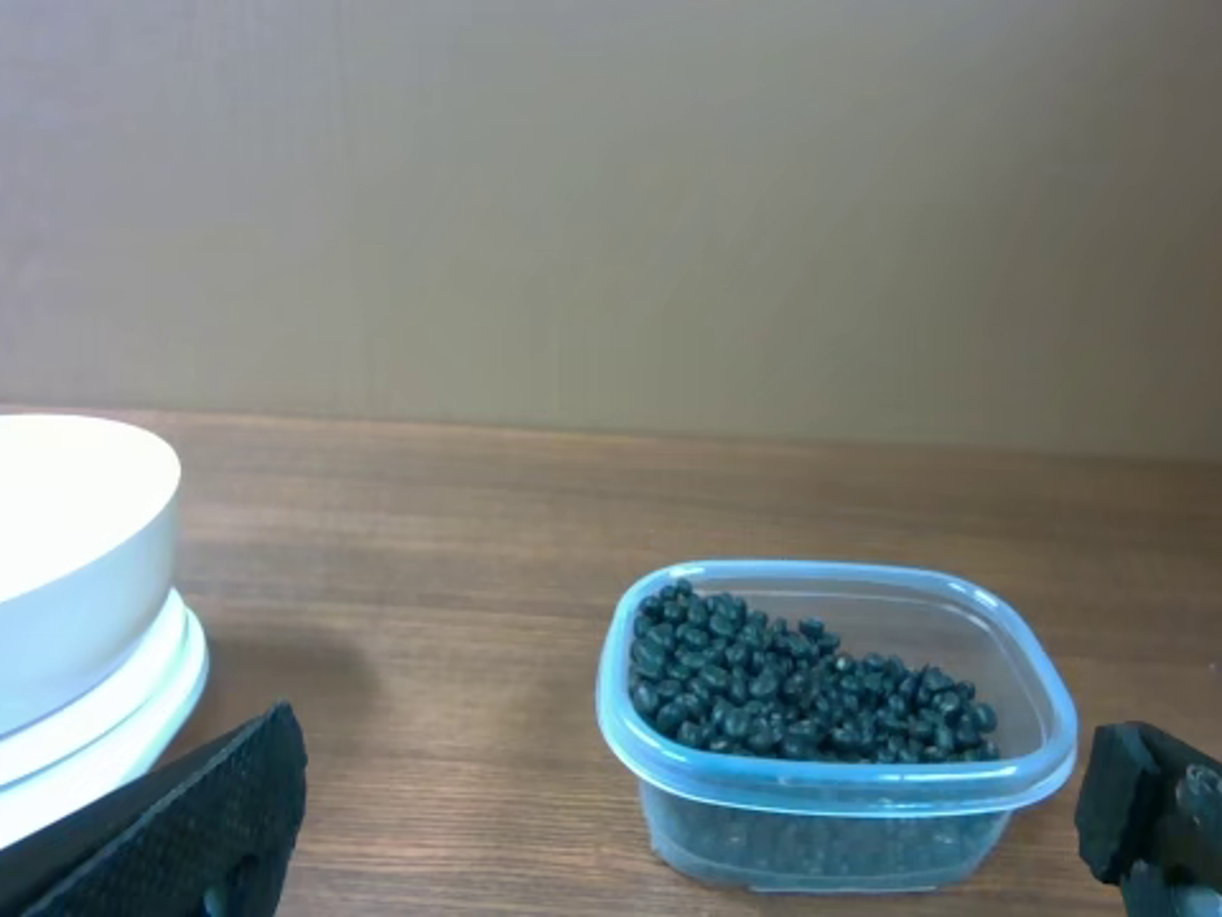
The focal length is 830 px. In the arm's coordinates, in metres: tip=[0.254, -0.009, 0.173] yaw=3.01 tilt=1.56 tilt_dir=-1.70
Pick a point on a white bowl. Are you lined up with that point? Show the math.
White bowl: pixel (39, 492)
Going straight down, the gripper lands: below the picture
Offset right in the picture ≈ -0.287 m
Offset up in the picture ≈ 0.243 m
Picture right, in the arm's axes = (cos(yaw), sin(yaw)) = (cos(3.01), sin(3.01)) = (-0.991, 0.131)
Picture up, in the arm's axes = (-sin(yaw), cos(yaw)) = (-0.131, -0.991)
Move = offset right · picture right + offset up · picture up = -0.287 · (-0.991, 0.131) + 0.243 · (-0.131, -0.991) = (0.253, -0.278) m
Goal = tip + move = (0.254, -0.009) + (0.253, -0.278) = (0.507, -0.287) m
Length of the move = √(0.253² + (-0.278)²) = 0.376 m
Lined up (within 0.02 m)? 0.376 ≥ 0.02, so no
